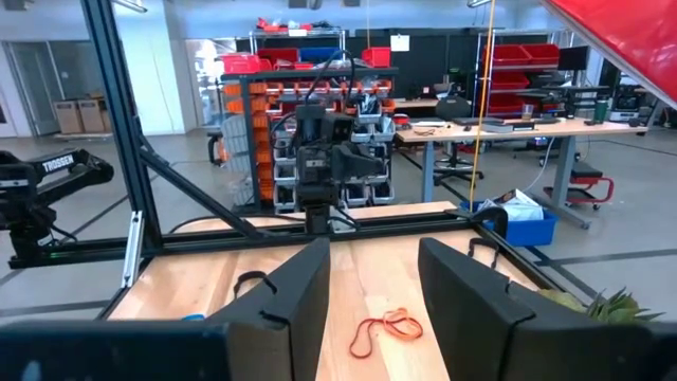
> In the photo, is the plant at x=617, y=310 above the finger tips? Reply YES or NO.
NO
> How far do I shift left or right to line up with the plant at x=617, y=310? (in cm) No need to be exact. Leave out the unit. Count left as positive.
-29
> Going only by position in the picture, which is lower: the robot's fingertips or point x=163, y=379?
point x=163, y=379
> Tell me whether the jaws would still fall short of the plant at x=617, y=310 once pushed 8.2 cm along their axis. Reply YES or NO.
YES
